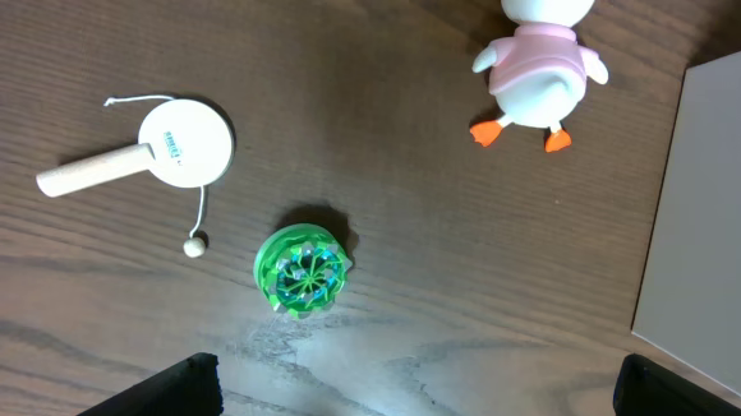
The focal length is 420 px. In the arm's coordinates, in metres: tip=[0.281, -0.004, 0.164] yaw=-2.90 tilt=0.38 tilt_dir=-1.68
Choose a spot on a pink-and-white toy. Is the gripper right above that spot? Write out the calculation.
Pink-and-white toy: pixel (543, 65)
Spot straight below the gripper: (374, 255)
Error right in the picture: about 0.086 m
Error up in the picture: about 0.108 m
Picture right, in the arm's axes = (cos(yaw), sin(yaw)) = (cos(-2.90), sin(-2.90)) = (-0.971, -0.239)
Picture up, in the arm's axes = (-sin(yaw), cos(yaw)) = (0.239, -0.971)
Move = error right * picture right + error up * picture up = 0.086 * (-0.971, -0.239) + 0.108 * (0.239, -0.971) = (-0.058, -0.125) m
Goal = tip + move = (0.281, -0.004) + (-0.058, -0.125) = (0.223, -0.129) m
Distance to move = sqrt((-0.058)^2 + (-0.125)^2) = 0.138 m
Lined up (within 0.02 m)? 0.138 >= 0.02, so no
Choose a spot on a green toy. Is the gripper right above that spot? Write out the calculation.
Green toy: pixel (302, 260)
Spot straight below the gripper: (374, 255)
Error right in the picture: about -0.041 m
Error up in the picture: about 0.003 m
Picture right, in the arm's axes = (cos(yaw), sin(yaw)) = (cos(-2.90), sin(-2.90)) = (-0.971, -0.239)
Picture up, in the arm's axes = (-sin(yaw), cos(yaw)) = (0.239, -0.971)
Move = error right * picture right + error up * picture up = -0.041 * (-0.971, -0.239) + 0.003 * (0.239, -0.971) = (0.041, 0.007) m
Goal = tip + move = (0.281, -0.004) + (0.041, 0.007) = (0.322, 0.003) m
Distance to move = sqrt(0.041^2 + 0.007^2) = 0.042 m
Lined up (within 0.02 m)? 0.042 >= 0.02, so no
